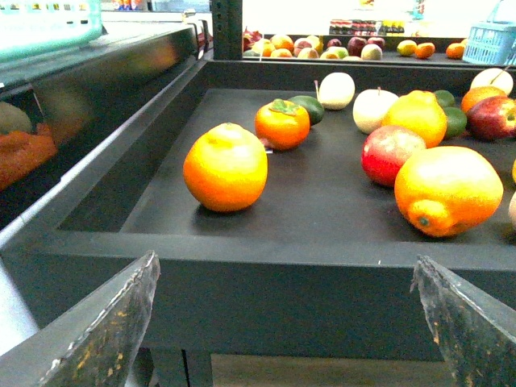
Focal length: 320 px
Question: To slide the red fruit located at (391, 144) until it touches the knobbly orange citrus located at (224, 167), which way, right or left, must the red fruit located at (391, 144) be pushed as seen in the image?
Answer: left

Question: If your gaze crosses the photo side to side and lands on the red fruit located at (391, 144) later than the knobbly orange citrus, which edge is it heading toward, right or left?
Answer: right

